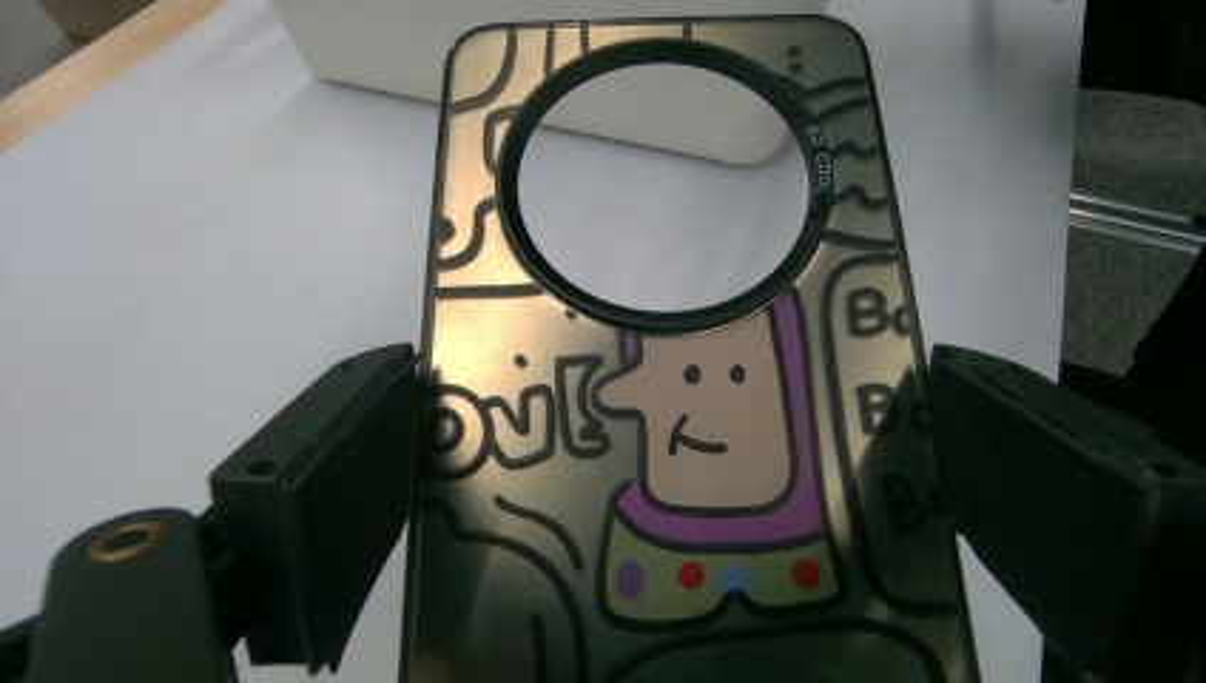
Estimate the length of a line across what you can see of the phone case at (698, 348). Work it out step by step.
Physical size ≈ 7.1 cm
Endpoints: (429, 350), (921, 348)
Size in pixels = √((921 − 429)² + (350 − 348)²) = 492 px
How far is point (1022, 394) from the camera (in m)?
0.070
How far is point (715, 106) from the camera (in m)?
0.258
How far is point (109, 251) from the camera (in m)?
0.282
